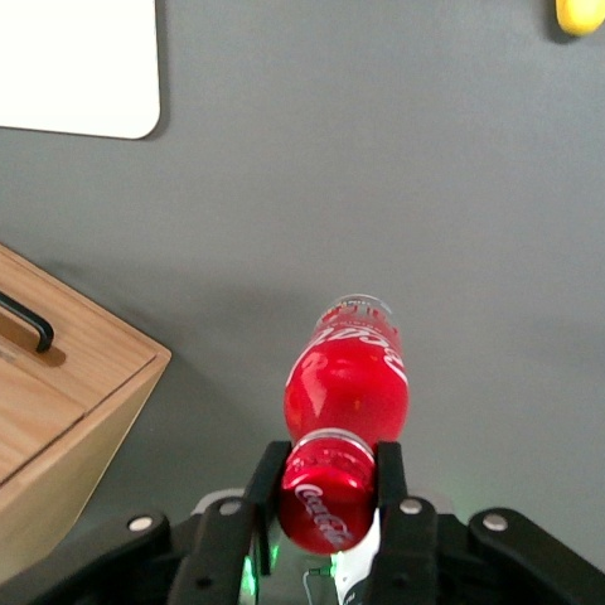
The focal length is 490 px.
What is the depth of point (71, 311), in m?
0.578
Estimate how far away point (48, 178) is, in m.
0.574
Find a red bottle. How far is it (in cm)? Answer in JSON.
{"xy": [347, 383], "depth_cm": 17.8}
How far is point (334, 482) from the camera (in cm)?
12.4
